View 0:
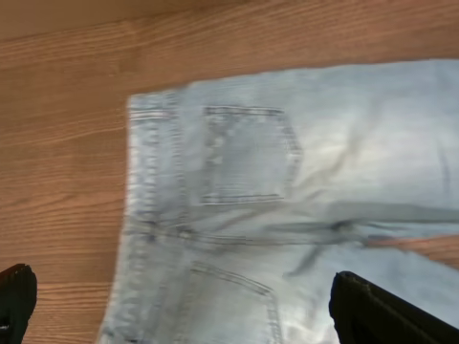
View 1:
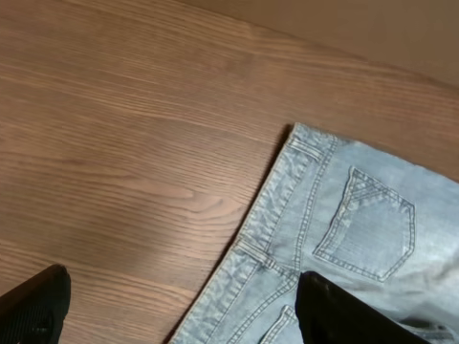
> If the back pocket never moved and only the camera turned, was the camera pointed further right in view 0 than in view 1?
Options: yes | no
yes
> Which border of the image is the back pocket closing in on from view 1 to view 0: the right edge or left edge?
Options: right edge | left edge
left edge
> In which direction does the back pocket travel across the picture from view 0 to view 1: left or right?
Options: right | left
right
